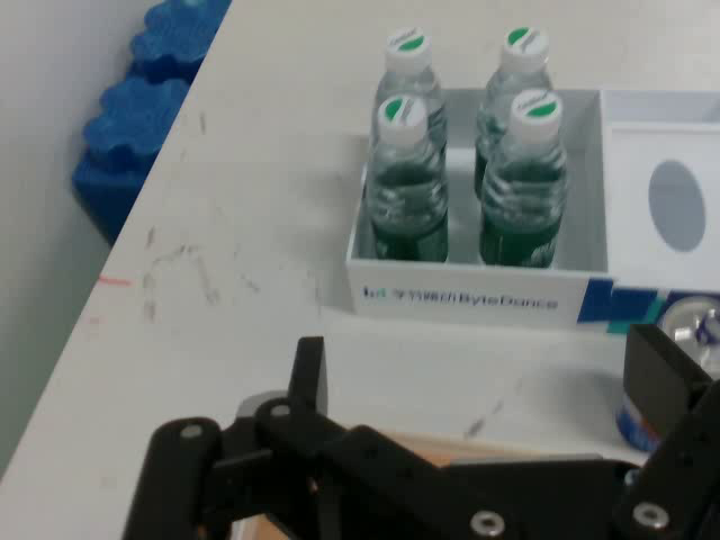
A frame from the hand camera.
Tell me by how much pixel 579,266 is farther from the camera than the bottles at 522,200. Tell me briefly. Close to 105mm.
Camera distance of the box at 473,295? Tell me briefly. I'd say 522mm.
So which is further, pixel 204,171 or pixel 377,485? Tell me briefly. It's pixel 204,171.
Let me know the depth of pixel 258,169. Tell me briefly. 686mm from the camera.
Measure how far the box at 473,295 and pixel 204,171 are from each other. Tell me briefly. My estimate is 322mm.
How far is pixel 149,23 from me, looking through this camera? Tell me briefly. Approximately 882mm.
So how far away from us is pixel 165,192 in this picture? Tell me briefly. Close to 682mm.
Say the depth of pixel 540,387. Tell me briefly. 521mm or so.
